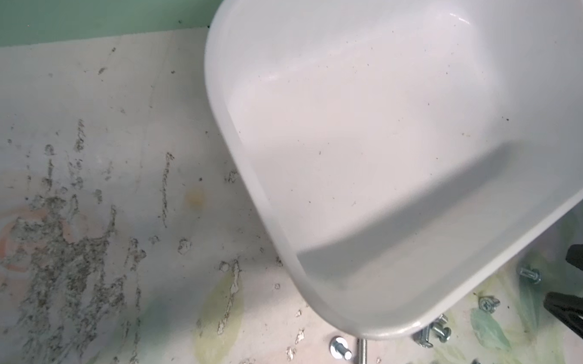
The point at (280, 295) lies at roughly 176 millimeters from the camera.
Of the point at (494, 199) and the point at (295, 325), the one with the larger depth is the point at (494, 199).
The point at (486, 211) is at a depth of 203 millimeters.
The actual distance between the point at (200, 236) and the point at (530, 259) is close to 266 millimeters.
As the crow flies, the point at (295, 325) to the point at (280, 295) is 21 millimeters.
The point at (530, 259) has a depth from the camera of 232 millimeters.
